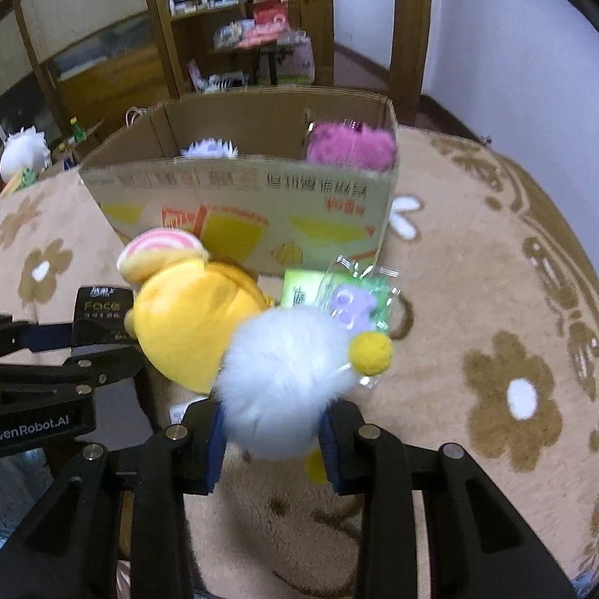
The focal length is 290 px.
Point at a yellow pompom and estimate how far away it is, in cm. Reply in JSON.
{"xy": [371, 353], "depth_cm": 8.3}
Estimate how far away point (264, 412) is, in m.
0.090
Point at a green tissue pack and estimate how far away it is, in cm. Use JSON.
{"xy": [304, 288], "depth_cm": 19.0}
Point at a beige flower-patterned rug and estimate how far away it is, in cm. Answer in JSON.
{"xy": [504, 323], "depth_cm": 18.8}
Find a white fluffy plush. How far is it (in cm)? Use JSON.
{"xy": [283, 383], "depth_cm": 9.3}
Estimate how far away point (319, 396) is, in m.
0.091
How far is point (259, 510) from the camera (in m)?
0.149
